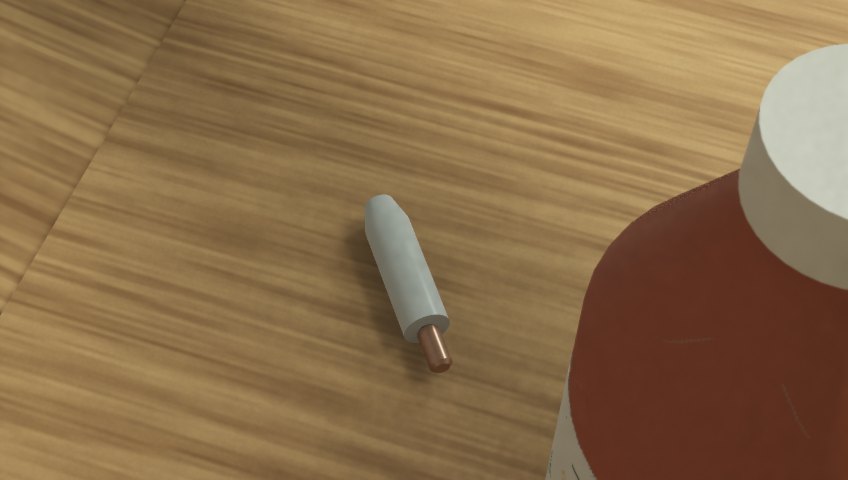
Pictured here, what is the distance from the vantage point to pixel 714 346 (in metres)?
0.208

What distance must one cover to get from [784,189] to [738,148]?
0.708 ft

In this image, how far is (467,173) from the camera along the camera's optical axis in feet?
1.284

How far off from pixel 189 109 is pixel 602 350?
20.2 centimetres

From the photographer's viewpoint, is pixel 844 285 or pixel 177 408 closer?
pixel 844 285

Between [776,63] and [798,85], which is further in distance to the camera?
[776,63]

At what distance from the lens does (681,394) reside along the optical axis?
21.2 centimetres

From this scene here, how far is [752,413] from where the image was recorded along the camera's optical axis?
0.678ft

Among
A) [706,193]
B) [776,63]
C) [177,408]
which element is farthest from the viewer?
[776,63]

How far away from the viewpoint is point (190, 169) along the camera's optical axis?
1.276 feet

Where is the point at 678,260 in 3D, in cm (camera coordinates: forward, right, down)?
(21.5, 3.5, 0.3)

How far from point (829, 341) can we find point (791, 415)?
0.039 ft

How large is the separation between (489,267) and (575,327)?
0.085 feet

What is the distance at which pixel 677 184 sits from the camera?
392 millimetres

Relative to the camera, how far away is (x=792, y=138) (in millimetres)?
190

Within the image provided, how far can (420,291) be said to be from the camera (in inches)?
14.01

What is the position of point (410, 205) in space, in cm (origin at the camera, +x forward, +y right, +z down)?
(38.5, -0.3, -0.9)

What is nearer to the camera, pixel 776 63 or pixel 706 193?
pixel 706 193

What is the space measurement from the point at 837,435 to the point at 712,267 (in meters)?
0.027

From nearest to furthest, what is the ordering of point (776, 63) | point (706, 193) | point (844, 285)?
point (844, 285)
point (706, 193)
point (776, 63)

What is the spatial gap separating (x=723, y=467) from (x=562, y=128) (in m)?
0.199

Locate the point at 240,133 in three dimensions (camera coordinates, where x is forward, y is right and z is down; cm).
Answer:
(39.6, -4.7, -2.7)

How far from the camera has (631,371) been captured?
21.9 cm
